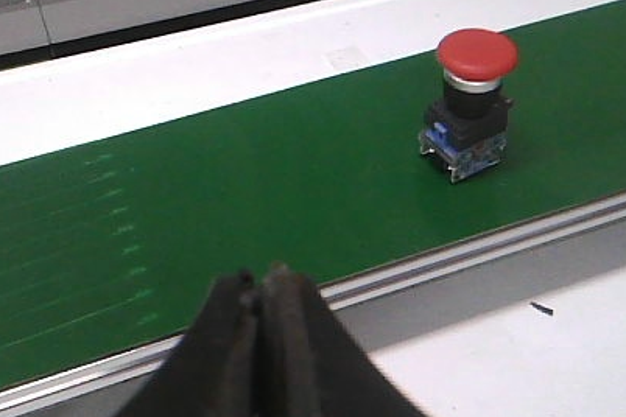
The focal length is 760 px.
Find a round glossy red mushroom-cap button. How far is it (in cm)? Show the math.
Position in the image: (474, 53)
Endpoints: (438, 55), (517, 55)
Span in pixels = 517 - 438 = 79 px
Real span ≈ 3.6 cm
Depth = focal length × real span / span in pixels = 760 × 3.6 / 79 = 34.6 cm
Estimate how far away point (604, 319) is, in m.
0.42
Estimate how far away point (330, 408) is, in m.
0.08
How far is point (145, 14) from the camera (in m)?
0.64
